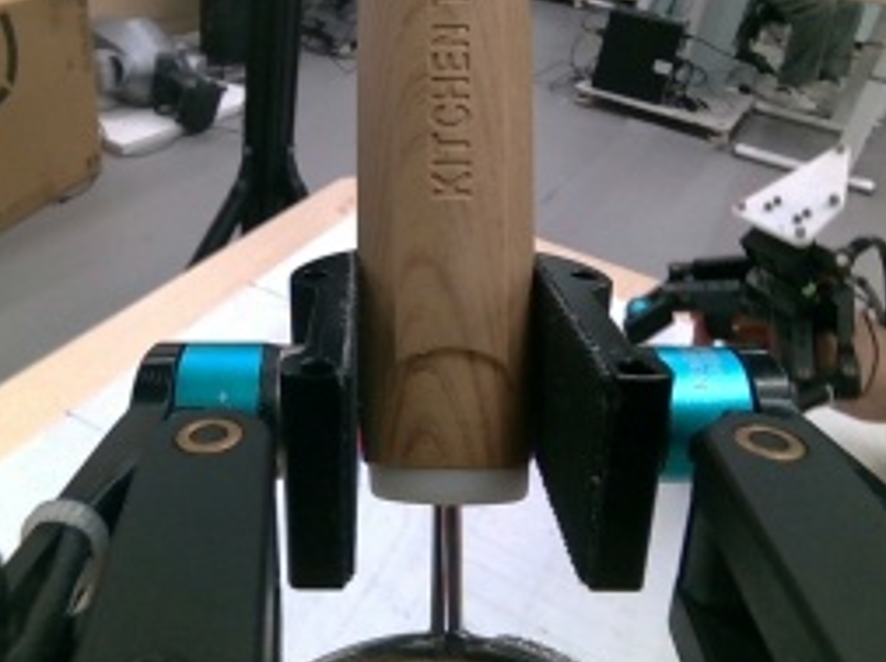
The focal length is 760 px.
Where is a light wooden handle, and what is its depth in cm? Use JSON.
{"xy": [446, 12], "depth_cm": 9.8}
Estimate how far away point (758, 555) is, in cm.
6.1
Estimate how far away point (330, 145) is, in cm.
281.6
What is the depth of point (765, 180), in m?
3.001
